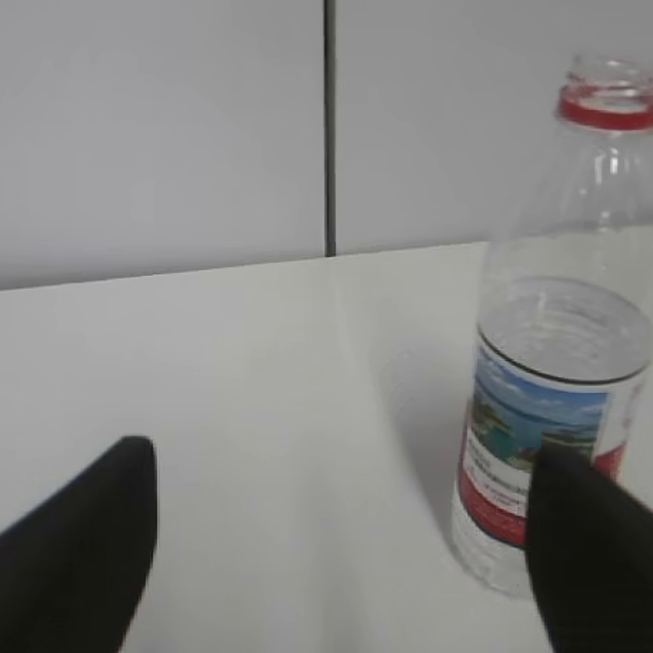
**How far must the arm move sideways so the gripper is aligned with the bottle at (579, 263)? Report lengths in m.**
From here, 0.074 m right.

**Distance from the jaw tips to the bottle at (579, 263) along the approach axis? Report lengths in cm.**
Close to 11.2 cm.

